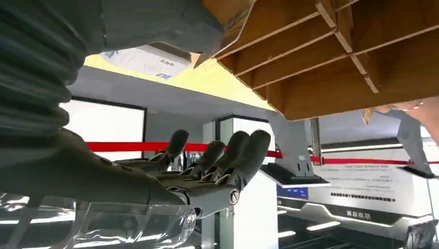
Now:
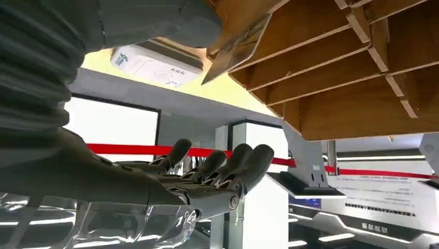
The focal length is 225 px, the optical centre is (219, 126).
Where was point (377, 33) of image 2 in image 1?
[342, 20]
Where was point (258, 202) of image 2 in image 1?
[247, 195]
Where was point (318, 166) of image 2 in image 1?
[304, 156]
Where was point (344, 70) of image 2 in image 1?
[317, 53]
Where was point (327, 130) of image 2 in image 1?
[307, 110]
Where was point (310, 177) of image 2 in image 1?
[297, 167]
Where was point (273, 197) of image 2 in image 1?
[262, 190]
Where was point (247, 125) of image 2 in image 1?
[234, 120]
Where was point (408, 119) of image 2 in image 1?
[372, 95]
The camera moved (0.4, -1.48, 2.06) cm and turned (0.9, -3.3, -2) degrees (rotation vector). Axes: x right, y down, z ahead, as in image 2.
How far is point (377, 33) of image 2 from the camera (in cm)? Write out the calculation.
Same point in image 1: (342, 20)
Lens distortion: small
Without the rotation = (342, 20) rotated by (-0.9, 3.3, 2) degrees = (362, 25)
Shift in x = 362 - 377 = -15 px
Pixels from centre = 362 - 219 = 143 px
Depth = (focal length * move right - pixels from centre * move ahead) / shift = (225 * 0.4 - 143 * 2.06) / (-15) = (90 - 294.58) / (-15) = -204.58 / (-15) = 13.6 cm
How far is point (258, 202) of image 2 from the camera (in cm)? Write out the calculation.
Same point in image 1: (247, 195)
Lens distortion: small
Without the rotation = (247, 195) rotated by (-0.9, 3.3, 2) degrees = (258, 201)
Shift in y = 201 - 202 = -1 px, too small to triangulate
Estimated depth ~ 351.7 cm
